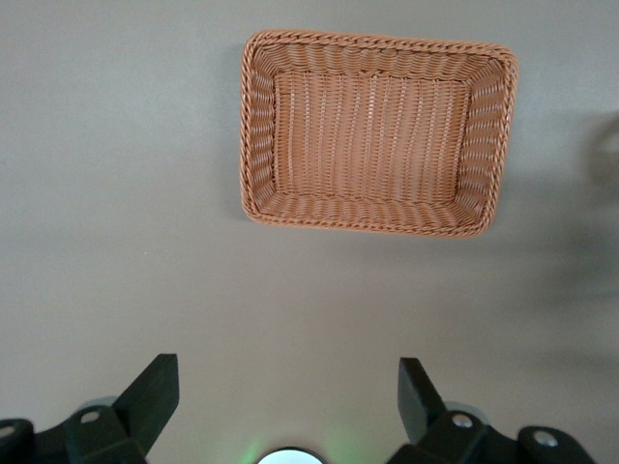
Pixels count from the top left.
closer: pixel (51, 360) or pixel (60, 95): pixel (60, 95)
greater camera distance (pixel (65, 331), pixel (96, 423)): pixel (65, 331)
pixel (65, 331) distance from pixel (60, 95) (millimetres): 386
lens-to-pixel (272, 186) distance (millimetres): 556
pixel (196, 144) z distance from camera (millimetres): 554
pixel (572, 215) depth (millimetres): 570
